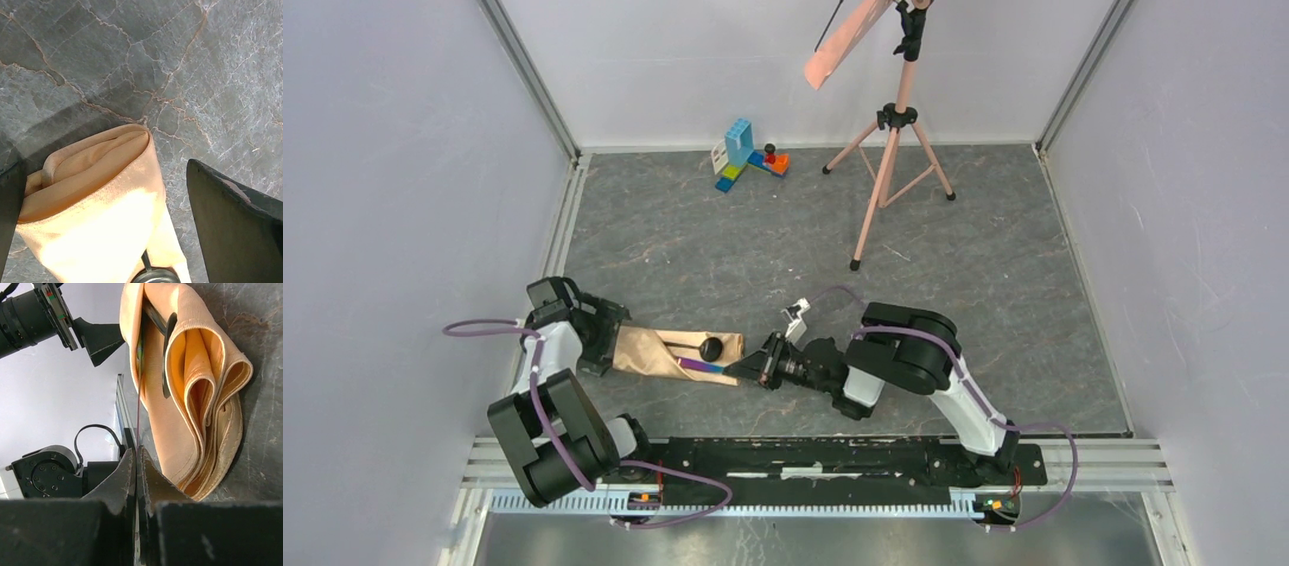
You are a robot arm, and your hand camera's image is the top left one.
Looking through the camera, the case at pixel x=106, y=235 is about sixteen centimetres away.
